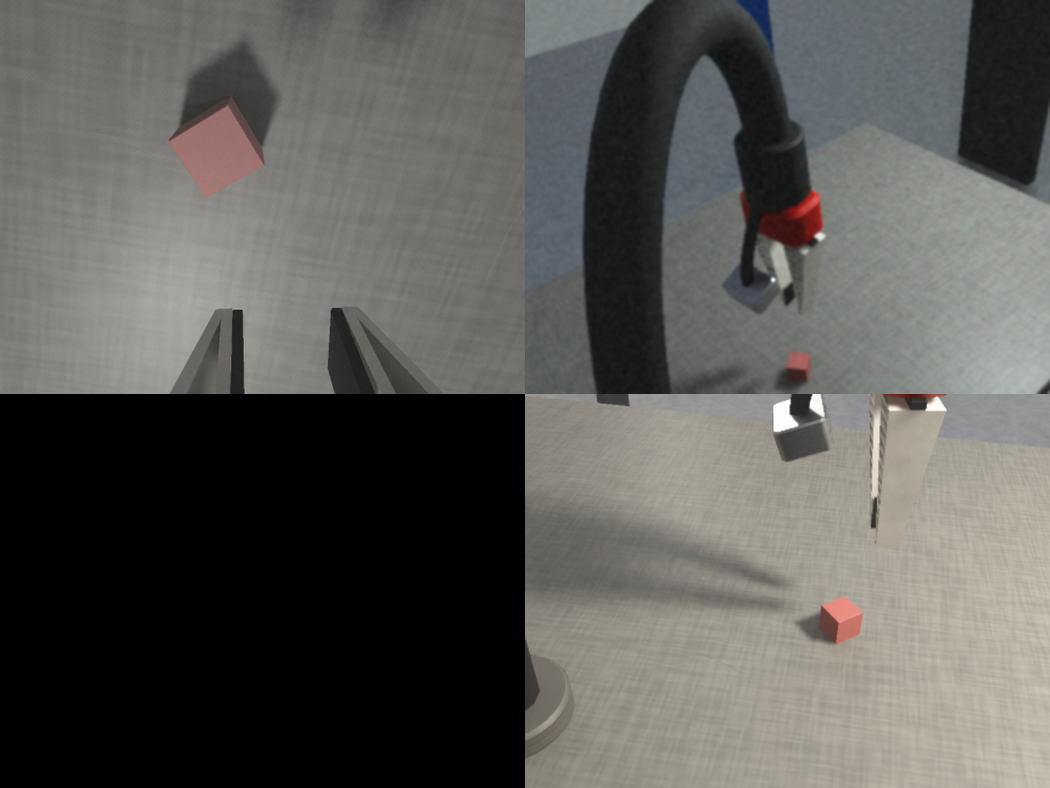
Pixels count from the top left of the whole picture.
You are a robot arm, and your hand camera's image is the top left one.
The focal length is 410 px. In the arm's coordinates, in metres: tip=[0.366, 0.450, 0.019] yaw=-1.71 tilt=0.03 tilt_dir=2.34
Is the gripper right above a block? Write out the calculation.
Block: pixel (218, 147)
Spot straight below the gripper: (268, 204)
Offset right in the image ≈ -0.020 m
Offset up in the image ≈ 0.033 m
Image right, in the arm's axes = (cos(yaw), sin(yaw)) = (cos(-1.71), sin(-1.71)) = (-0.139, -0.990)
Image up, in the arm's axes = (-sin(yaw), cos(yaw)) = (0.990, -0.139)
Move = offset right × image right + offset up × image up = -0.020 × (-0.139, -0.990) + 0.033 × (0.990, -0.139) = (0.035, 0.015) m
Target = tip + move = (0.366, 0.450) + (0.035, 0.015) = (0.401, 0.465) m
Distance to move = √(0.035² + 0.015²) = 0.038 m
Lined up (within 0.02 m)? 0.038 ≥ 0.02, so no
